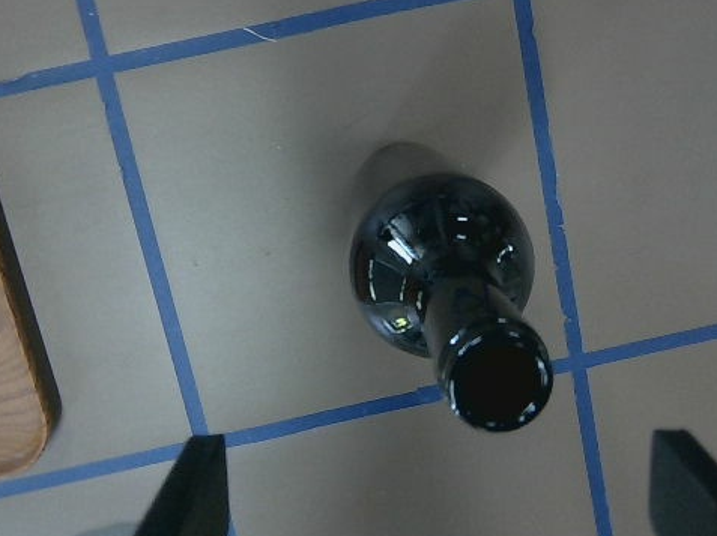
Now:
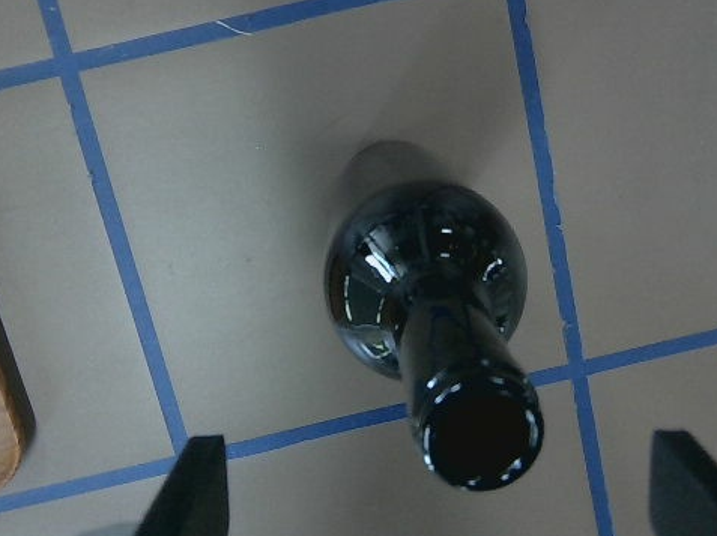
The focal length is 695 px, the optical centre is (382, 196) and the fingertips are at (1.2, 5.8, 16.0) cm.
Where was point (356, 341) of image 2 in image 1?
[379, 318]
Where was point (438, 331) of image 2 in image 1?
[455, 304]
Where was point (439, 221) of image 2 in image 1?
[455, 210]
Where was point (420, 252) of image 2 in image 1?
[438, 237]
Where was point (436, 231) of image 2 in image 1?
[453, 219]
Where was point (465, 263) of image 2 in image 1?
[480, 245]
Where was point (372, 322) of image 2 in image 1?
[395, 299]
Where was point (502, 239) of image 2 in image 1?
[513, 227]
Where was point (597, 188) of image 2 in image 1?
[598, 190]
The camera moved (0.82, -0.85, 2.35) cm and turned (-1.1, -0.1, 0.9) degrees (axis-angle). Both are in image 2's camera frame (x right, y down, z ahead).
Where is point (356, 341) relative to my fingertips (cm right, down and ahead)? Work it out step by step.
Same point in image 1: (379, 318)
Lens distortion: small
Without the rotation = (379, 318) rotated by (1.1, 0.1, -0.9) degrees = (382, 304)
Disparity in y = 304 - 341 = -37 px
Pixels from centre = 304 - 196 = 108 px
Depth = (focal length × move down - pixels from centre × move ahead) / disparity = (695 × (-0.85) - 108 × 2.35) / (-37) = (-590.75 - 253.8) / (-37) = -844.55 / (-37) = 22.8 cm
Right of the camera = (x - centre x) × depth / focal length = (356 - 382) × 22.8 / 695 = -0.9 cm
Down from the camera = (y - centre y) × depth / focal length = (341 - 196) × 22.8 / 695 = 4.8 cm
Offset = (right, down, depth) - fingertips = (-0.9, 4.8, 22.8) - (1.2, 5.8, 16.0) = (-2.1, -1.0, 6.8) cm
Is that point where the fingertips would close? no
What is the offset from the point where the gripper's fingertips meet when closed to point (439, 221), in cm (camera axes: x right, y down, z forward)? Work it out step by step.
Same point in image 1: (455, 210)
Lens distortion: small
Without the rotation = (455, 210) rotated by (1.1, 0.1, -0.9) degrees = (456, 195)
Disparity in y = 195 - 221 = -26 px
Pixels from centre = 195 - 196 = -1 px
Depth = (focal length × move down - pixels from centre × move ahead) / disparity = (695 × (-0.85) - (-1) × 2.35) / (-26) = (-590.75 - (-2.35)) / (-26) = -588.4 / (-26) = 22.6 cm
Right of the camera = (x - centre x) × depth / focal length = (439 - 382) × 22.6 / 695 = 1.9 cm
Down from the camera = (y - centre y) × depth / focal length = (221 - 196) × 22.6 / 695 = 0.8 cm
Offset = (right, down, depth) - fingertips = (1.9, 0.8, 22.6) - (1.2, 5.8, 16.0) = (0.7, -5.0, 6.6) cm
Is that point where the fingertips would close? no
